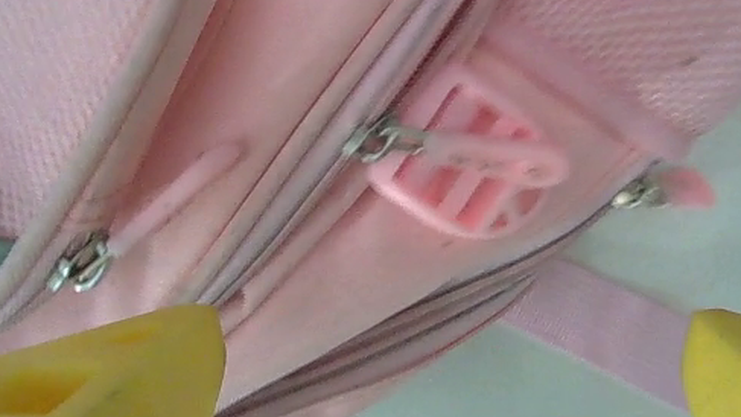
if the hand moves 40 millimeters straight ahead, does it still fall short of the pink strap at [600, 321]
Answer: Yes.
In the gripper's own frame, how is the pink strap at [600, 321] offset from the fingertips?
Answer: Right: 46 millimeters / down: 64 millimeters / forward: 67 millimeters.
